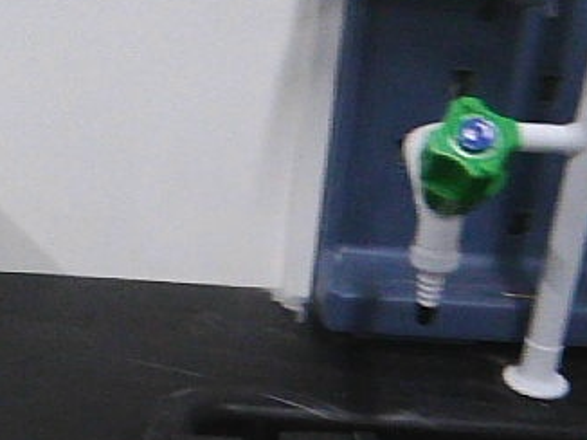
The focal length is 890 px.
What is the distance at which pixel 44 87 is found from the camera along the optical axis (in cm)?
73.6

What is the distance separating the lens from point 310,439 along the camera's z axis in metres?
0.116

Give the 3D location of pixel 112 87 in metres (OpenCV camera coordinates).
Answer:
(-0.150, -0.109, 0.738)

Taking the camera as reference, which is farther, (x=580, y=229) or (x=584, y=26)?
(x=584, y=26)

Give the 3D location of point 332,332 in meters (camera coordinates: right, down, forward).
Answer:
(0.032, 0.092, 0.719)

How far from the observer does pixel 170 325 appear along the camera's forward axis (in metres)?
0.712

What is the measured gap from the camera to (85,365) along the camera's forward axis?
640 mm

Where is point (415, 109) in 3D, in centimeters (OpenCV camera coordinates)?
(9.7, -8.8, 71.8)

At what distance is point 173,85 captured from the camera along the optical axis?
73.8 centimetres

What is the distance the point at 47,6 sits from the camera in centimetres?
71.5

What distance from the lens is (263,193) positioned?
0.770 m

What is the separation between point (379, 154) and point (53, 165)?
0.277m

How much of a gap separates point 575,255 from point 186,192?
0.325 meters

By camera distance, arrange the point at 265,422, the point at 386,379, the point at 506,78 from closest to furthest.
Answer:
1. the point at 265,422
2. the point at 386,379
3. the point at 506,78

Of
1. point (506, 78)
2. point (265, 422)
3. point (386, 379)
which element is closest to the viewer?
point (265, 422)

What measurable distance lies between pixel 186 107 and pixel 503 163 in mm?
365

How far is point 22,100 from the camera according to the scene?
73.9 centimetres

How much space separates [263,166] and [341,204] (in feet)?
0.246

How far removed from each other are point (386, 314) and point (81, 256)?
0.282 m

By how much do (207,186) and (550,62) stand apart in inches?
11.55

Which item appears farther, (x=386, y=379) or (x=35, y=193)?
(x=35, y=193)

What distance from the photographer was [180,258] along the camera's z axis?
0.789 m

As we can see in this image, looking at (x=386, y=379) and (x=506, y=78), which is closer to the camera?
(x=386, y=379)
